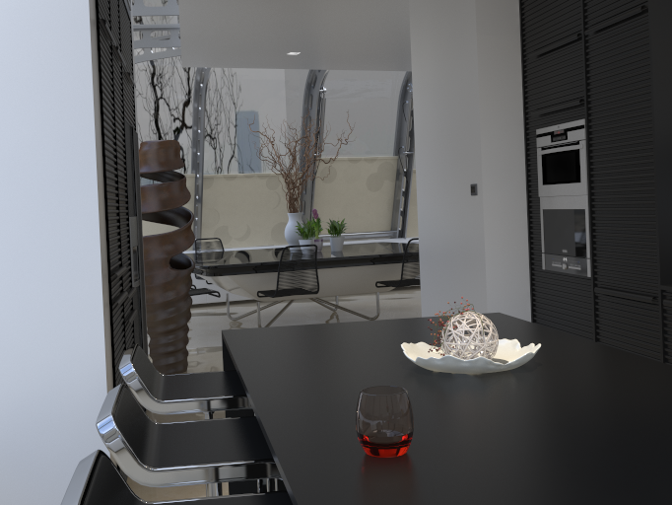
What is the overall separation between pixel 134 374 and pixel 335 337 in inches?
25.4

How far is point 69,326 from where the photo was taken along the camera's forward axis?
337 cm

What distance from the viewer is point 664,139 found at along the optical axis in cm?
388

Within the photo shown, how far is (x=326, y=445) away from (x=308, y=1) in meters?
5.88

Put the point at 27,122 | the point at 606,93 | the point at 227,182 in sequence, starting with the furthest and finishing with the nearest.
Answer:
the point at 227,182 → the point at 606,93 → the point at 27,122

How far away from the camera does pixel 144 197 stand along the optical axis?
6.68 meters

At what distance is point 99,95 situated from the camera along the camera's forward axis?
11.7 feet

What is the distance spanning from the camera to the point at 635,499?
3.99 feet

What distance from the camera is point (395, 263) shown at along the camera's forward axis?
29.6 ft

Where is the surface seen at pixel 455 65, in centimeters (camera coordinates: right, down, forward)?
(77, -120, 559)

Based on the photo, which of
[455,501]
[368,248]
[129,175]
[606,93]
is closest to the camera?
[455,501]

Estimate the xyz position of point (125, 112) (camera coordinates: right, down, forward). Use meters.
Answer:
(-1.23, -0.82, 5.05)

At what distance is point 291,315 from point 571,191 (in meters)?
5.92

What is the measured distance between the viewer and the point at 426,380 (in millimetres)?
2054

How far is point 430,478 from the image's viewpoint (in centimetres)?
133

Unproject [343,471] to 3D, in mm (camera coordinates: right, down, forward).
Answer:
(11, 342, 1380)

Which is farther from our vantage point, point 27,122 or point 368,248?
point 368,248

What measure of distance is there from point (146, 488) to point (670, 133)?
2.85 m

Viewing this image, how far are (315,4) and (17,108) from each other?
4.16 metres

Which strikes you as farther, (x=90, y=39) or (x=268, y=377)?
(x=90, y=39)

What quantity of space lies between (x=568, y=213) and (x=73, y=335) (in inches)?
107

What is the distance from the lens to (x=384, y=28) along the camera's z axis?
8158 millimetres

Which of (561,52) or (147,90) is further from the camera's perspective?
(147,90)
